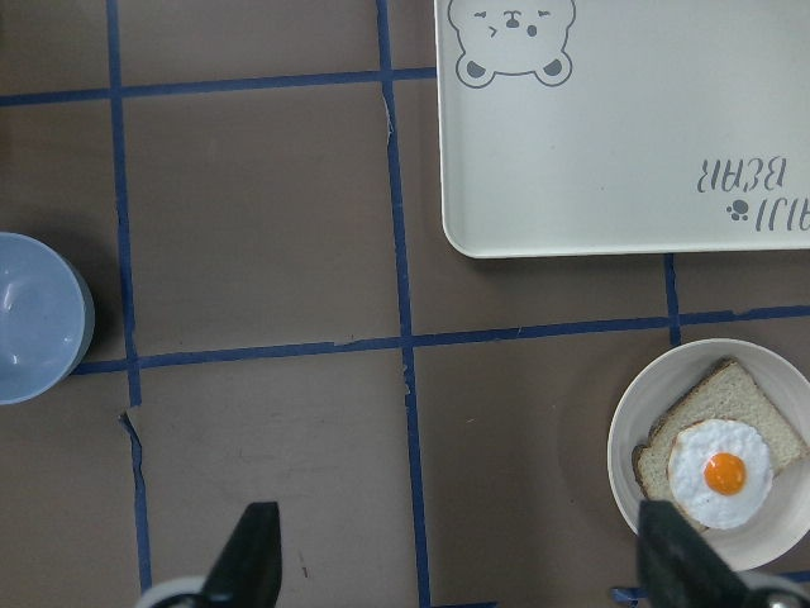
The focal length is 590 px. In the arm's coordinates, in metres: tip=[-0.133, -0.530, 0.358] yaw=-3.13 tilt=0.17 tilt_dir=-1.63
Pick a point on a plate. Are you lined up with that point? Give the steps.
Plate: pixel (628, 431)
Spot straight below the gripper: (422, 395)
Gap right in the image: about 0.180 m
Gap up in the image: about -0.033 m
Image right, in the arm's axes = (cos(yaw), sin(yaw)) = (cos(-3.13), sin(-3.13)) = (-1.000, -0.012)
Image up, in the arm's axes = (-sin(yaw), cos(yaw)) = (0.012, -1.000)
Move = gap right * image right + gap up * image up = 0.180 * (-1.000, -0.012) + (-0.033) * (0.012, -1.000) = (-0.180, 0.031) m
Goal = tip + move = (-0.133, -0.530) + (-0.180, 0.031) = (-0.313, -0.499) m
Distance to move = sqrt((-0.180)^2 + 0.031^2) = 0.183 m
Lined up (within 0.02 m)? 0.183 >= 0.02, so no
